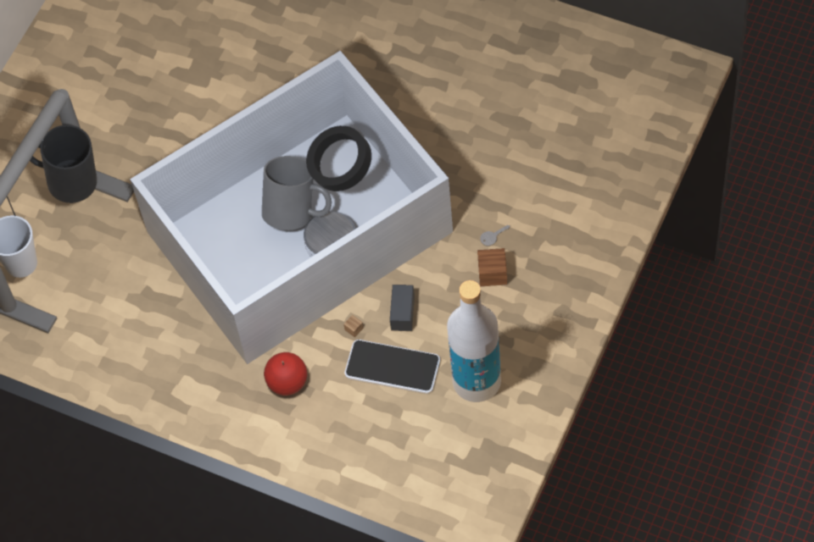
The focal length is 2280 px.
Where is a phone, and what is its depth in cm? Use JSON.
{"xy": [393, 366], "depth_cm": 358.0}
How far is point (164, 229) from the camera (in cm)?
356.3
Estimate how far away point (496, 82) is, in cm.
383.2
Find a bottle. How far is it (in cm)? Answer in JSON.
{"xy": [474, 346], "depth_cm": 338.5}
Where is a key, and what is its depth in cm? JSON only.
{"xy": [491, 236], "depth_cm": 368.6}
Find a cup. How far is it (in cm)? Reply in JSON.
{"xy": [17, 246], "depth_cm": 363.1}
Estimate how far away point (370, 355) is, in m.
3.591
